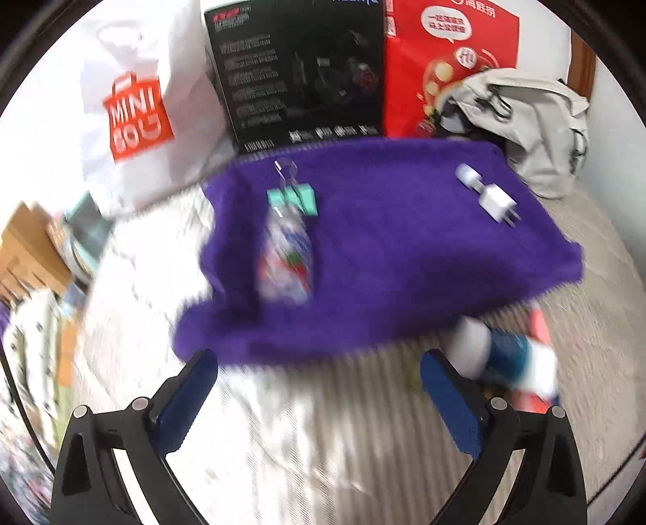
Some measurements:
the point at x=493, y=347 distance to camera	11.5 centimetres
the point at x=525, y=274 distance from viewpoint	17.3 centimetres
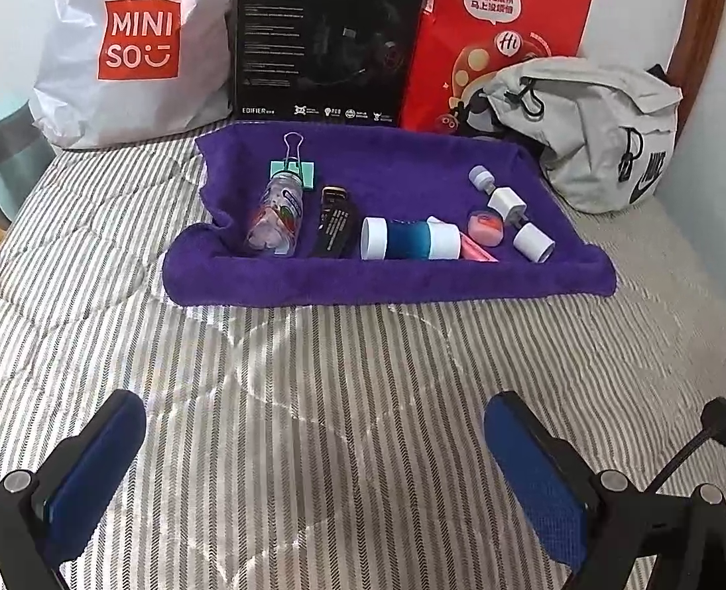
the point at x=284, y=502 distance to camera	20.1 centimetres
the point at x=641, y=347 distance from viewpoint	32.3 centimetres
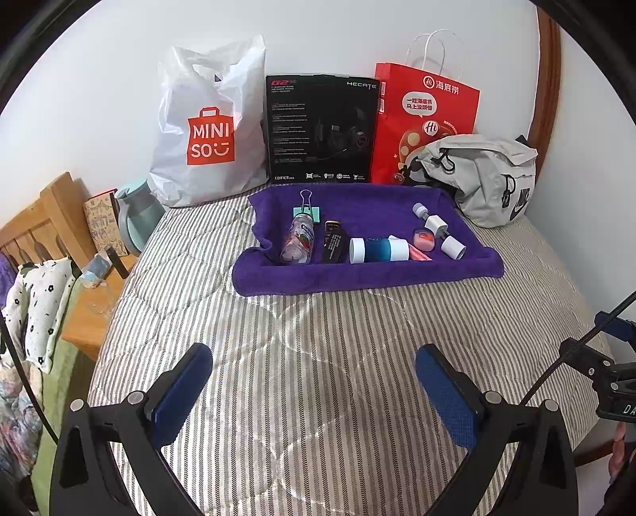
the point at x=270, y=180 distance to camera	49.8 centimetres
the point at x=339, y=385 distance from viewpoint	21.8 centimetres
